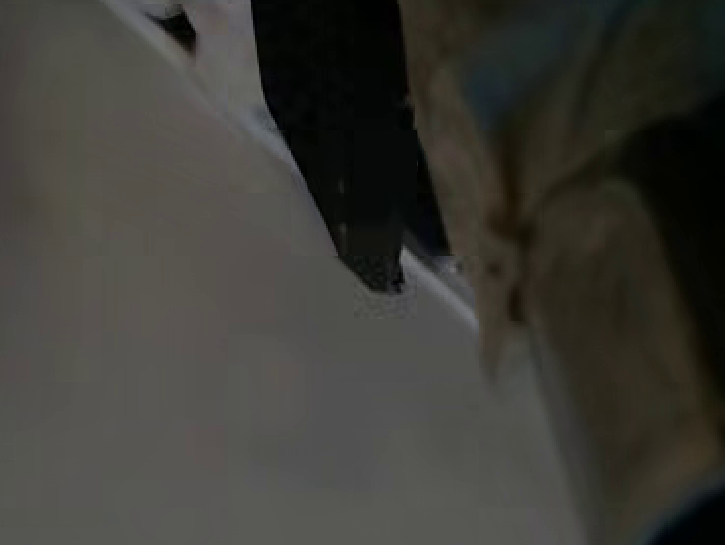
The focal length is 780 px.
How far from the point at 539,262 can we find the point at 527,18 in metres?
0.02

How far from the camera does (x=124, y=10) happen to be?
1.884 feet

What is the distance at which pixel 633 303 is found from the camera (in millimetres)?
51

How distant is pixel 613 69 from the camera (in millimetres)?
58

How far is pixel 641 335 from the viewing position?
1.96 inches

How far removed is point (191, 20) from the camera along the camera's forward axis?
58.6cm

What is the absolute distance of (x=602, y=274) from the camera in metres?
0.05

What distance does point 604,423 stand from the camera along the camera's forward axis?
0.165 feet

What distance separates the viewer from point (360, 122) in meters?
0.07

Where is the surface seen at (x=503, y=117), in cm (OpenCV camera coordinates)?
(1.1, -1.1, 6.0)

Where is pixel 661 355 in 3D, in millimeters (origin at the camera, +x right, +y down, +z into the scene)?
(19, 5, 48)

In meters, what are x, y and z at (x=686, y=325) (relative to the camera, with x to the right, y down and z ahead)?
(0.020, 0.003, 0.048)

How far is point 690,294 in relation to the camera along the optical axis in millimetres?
49

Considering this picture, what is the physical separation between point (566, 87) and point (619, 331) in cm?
1.9
